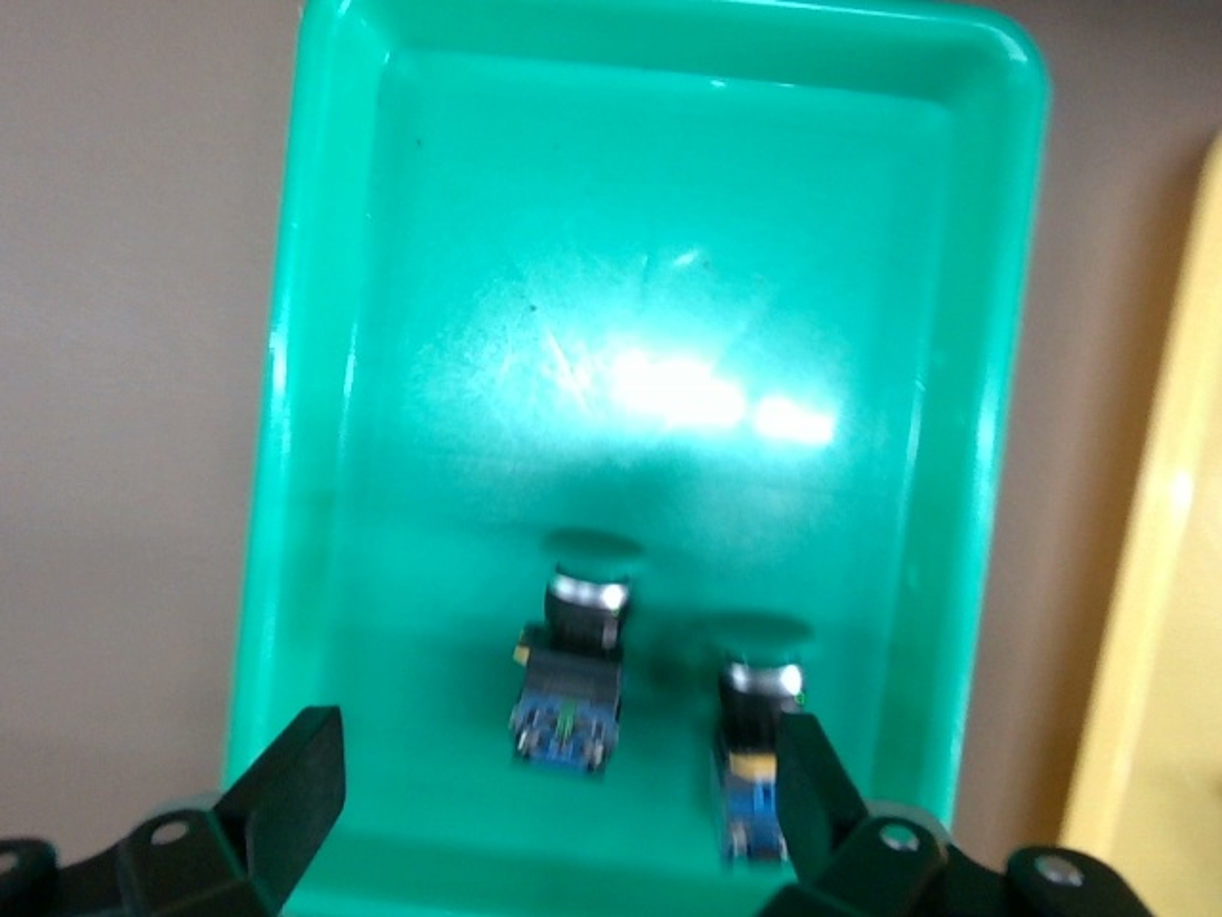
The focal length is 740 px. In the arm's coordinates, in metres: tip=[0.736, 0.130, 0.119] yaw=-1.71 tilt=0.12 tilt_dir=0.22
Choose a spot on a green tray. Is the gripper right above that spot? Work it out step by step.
Green tray: pixel (652, 277)
Where the gripper would land: (592, 639)
Gap right in the image ≈ 0.023 m
Gap up in the image ≈ 0.126 m
Image right, in the arm's axes = (cos(yaw), sin(yaw)) = (cos(-1.71), sin(-1.71)) = (-0.139, -0.990)
Image up, in the arm's axes = (-sin(yaw), cos(yaw)) = (0.990, -0.139)
Move = gap right * image right + gap up * image up = 0.023 * (-0.139, -0.990) + 0.126 * (0.990, -0.139) = (0.122, -0.040) m
Target = tip + move = (0.736, 0.130) + (0.122, -0.040) = (0.858, 0.090) m
Length of the move = sqrt(0.122^2 + (-0.040)^2) = 0.128 m
Lined up (within 0.02 m)? 0.128 >= 0.02, so no
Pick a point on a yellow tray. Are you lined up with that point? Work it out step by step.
Yellow tray: pixel (1148, 782)
Where the gripper would land: (592, 639)
Gap right in the image ≈ 0.204 m
Gap up in the image ≈ -0.062 m
Image right, in the arm's axes = (cos(yaw), sin(yaw)) = (cos(-1.71), sin(-1.71)) = (-0.139, -0.990)
Image up, in the arm's axes = (-sin(yaw), cos(yaw)) = (0.990, -0.139)
Move = gap right * image right + gap up * image up = 0.204 * (-0.139, -0.990) + (-0.062) * (0.990, -0.139) = (-0.090, -0.193) m
Target = tip + move = (0.736, 0.130) + (-0.090, -0.193) = (0.646, -0.063) m
Length of the move = sqrt((-0.090)^2 + (-0.193)^2) = 0.213 m
Lined up (within 0.02 m)? 0.213 >= 0.02, so no
